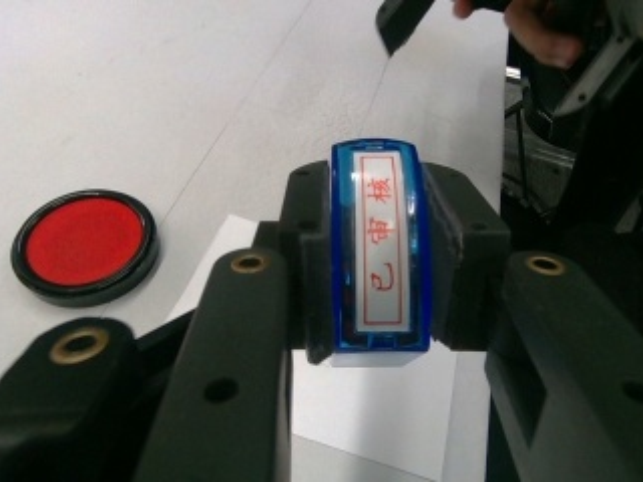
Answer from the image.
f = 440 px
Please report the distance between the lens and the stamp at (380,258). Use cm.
8.8 centimetres
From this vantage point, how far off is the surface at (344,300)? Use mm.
88 millimetres
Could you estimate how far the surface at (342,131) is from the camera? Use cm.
32.0 centimetres
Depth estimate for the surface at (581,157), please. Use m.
0.396 metres
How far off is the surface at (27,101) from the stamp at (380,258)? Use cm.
32.0 centimetres
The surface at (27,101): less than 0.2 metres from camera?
No
